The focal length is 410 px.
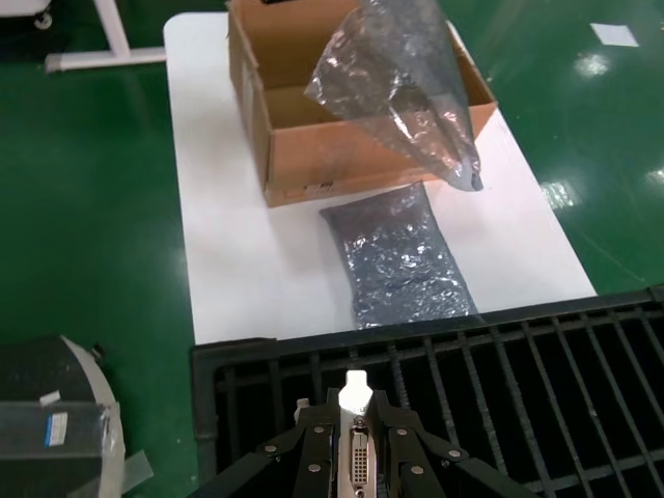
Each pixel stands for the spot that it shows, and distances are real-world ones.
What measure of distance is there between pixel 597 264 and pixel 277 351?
164.5cm

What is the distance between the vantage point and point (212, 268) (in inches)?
21.61

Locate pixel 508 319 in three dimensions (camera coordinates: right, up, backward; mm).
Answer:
(186, -72, -431)

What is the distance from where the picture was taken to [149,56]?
155.5cm

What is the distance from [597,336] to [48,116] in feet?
5.410

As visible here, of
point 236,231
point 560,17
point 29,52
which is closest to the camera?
point 236,231

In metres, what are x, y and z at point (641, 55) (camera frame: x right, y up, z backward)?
(1.752, 1.119, -2.292)

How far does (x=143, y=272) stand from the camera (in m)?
1.179

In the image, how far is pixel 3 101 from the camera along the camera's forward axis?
1.350 m

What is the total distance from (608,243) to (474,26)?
1320mm

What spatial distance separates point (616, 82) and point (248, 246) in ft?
7.991

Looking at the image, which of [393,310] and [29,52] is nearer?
[393,310]

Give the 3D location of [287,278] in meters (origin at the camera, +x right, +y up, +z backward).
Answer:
(-0.063, -0.037, -0.559)

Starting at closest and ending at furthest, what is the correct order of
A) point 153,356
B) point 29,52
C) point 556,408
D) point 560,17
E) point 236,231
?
point 556,408
point 236,231
point 153,356
point 29,52
point 560,17

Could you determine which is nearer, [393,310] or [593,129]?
[393,310]

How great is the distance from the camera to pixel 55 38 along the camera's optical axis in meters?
1.515

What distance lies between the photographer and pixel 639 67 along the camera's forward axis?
88.10 inches

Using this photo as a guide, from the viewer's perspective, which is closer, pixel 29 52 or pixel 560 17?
pixel 29 52

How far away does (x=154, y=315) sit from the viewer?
1.129 m

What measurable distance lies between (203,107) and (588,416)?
2.223 ft

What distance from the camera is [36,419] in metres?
0.804

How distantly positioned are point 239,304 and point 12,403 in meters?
0.635

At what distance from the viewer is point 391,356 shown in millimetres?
405
